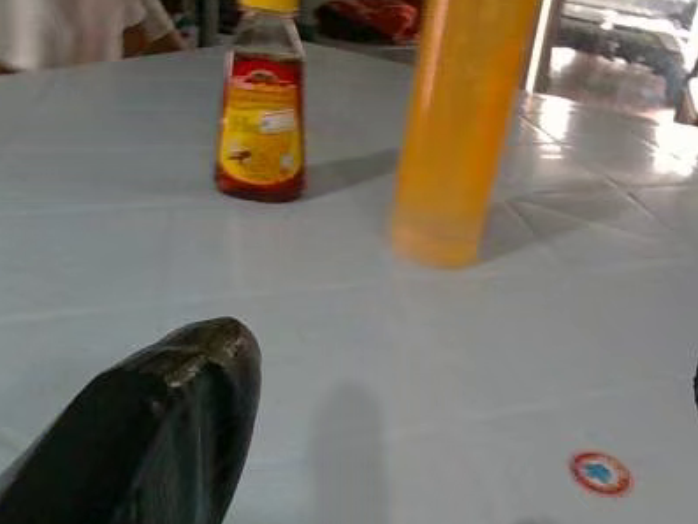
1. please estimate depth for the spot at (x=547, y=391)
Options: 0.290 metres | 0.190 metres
0.290 metres
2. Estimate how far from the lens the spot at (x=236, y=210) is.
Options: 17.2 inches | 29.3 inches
17.2 inches
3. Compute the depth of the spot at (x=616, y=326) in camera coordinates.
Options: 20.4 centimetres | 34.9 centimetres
34.9 centimetres
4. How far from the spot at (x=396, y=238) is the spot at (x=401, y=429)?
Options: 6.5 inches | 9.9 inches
6.5 inches
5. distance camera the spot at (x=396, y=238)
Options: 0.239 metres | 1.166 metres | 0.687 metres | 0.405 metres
0.405 metres
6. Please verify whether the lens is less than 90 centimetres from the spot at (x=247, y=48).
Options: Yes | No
Yes
